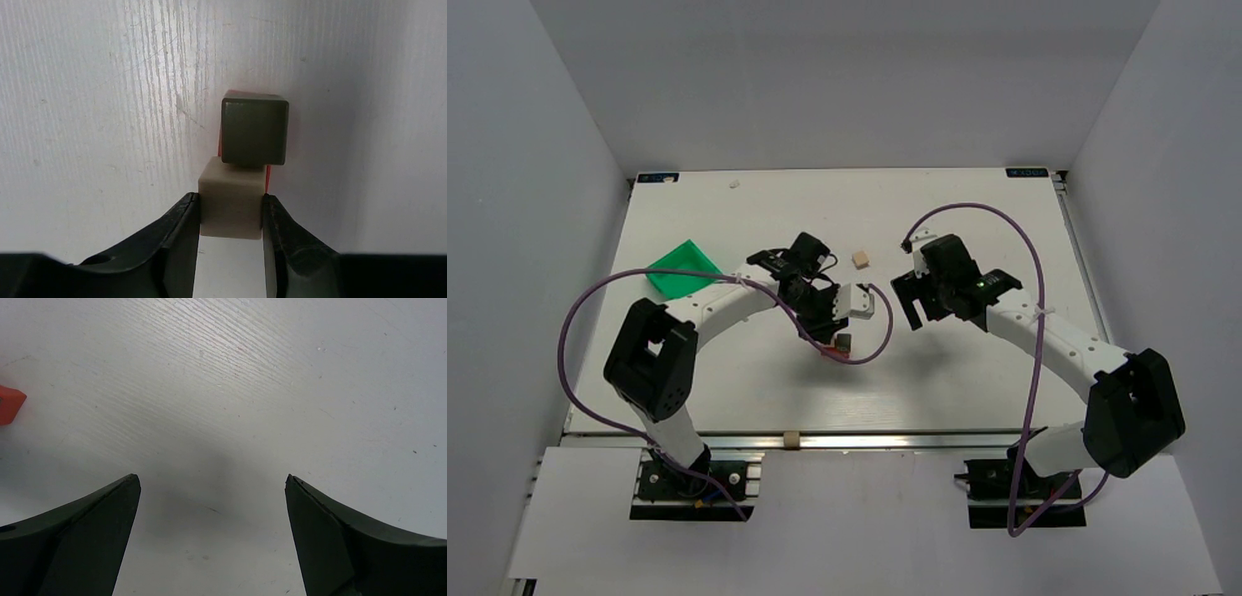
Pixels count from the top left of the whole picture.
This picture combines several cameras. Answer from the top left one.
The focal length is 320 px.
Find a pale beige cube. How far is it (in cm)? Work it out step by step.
Position in the image: (231, 203)
Edge pixels: (228, 236), (233, 165)
Apparent size = √((233 − 228)² + (236 − 165)²) = 71 px
Actual size ≈ 3.3 cm
Depth = focal length × actual size / apparent size = 320 × 3.3 / 71 = 14.9 cm
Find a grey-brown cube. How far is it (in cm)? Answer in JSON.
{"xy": [255, 128], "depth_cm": 13.9}
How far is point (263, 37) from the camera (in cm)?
18.3
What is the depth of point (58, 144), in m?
0.20
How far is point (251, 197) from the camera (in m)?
0.14
